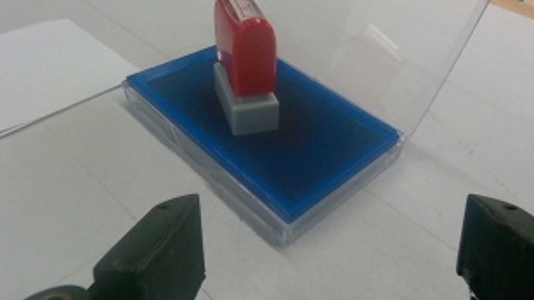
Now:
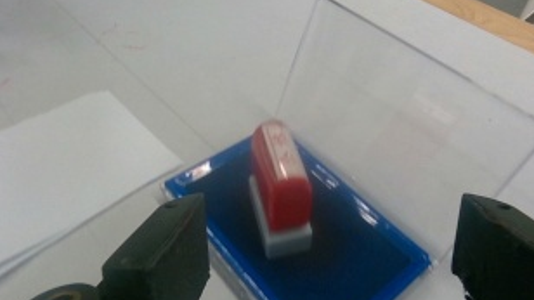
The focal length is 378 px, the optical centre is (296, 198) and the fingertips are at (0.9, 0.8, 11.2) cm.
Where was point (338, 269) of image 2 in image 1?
[307, 143]
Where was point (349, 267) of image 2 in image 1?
[318, 142]
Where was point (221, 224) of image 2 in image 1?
[185, 111]
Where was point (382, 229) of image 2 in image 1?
[350, 112]
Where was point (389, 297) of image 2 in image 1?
[359, 163]
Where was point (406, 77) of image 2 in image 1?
out of view
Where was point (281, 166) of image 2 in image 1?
[243, 12]
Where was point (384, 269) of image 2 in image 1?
[353, 143]
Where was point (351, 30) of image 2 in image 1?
out of view
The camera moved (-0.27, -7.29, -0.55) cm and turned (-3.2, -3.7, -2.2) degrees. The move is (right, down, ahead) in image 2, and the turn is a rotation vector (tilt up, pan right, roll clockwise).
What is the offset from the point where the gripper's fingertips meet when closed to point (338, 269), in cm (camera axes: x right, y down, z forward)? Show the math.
Match in image 1: (307, 143)
Lens distortion: small
Without the rotation = (307, 143) rotated by (3.2, 3.7, 2.2) degrees = (334, 122)
Shift in y = 122 - 269 = -147 px
Pixels from centre = 122 - 198 = -76 px
Depth = (focal length · move down - pixels from centre · move ahead) / shift = (378 · (-7.29) - (-76) · (-0.55)) / (-147) = (-2755.62 - 41.8) / (-147) = -2797.42 / (-147) = 19.0 cm
Right of the camera = (x - centre x) · depth / focal length = (338 - 296) · 19.0 / 378 = 2.1 cm
Down from the camera = (y - centre y) · depth / focal length = (269 - 198) · 19.0 / 378 = 3.6 cm
From the fingertips = (right, down, depth) - fingertips = (2.1, 3.6, 19.0) - (0.9, 0.8, 11.2) = (1.2, 2.8, 7.8) cm
Between the fingers? no
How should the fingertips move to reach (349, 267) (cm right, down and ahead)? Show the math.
Match in image 1: (318, 142)
Lens distortion: small
Without the rotation = (318, 142) rotated by (3.2, 3.7, 2.2) degrees = (346, 121)
Shift in y = 121 - 267 = -146 px
Pixels from centre = 121 - 198 = -77 px
Depth = (focal length · move down - pixels from centre · move ahead) / shift = (378 · (-7.29) - (-77) · (-0.55)) / (-146) = (-2755.62 - 42.35) / (-146) = -2797.97 / (-146) = 19.2 cm
Right of the camera = (x - centre x) · depth / focal length = (349 - 296) · 19.2 / 378 = 2.7 cm
Down from the camera = (y - centre y) · depth / focal length = (267 - 198) · 19.2 / 378 = 3.5 cm
From the fingertips = (right, down, depth) - fingertips = (2.7, 3.5, 19.2) - (0.9, 0.8, 11.2) = (1.8, 2.7, 8.0) cm
Between the fingers? no
